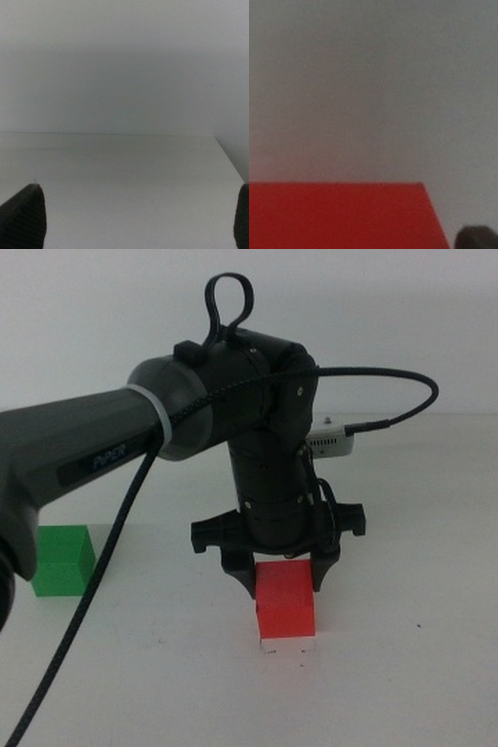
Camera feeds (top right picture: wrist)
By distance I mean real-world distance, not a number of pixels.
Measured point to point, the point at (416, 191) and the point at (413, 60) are 33 millimeters apart.
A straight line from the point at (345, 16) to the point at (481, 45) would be 33 millimeters long.
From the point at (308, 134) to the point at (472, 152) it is 40 millimeters.
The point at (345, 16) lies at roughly 154 millimeters from the camera.
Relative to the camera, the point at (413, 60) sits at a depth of 162 millimeters.
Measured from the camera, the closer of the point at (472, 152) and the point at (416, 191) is the point at (416, 191).
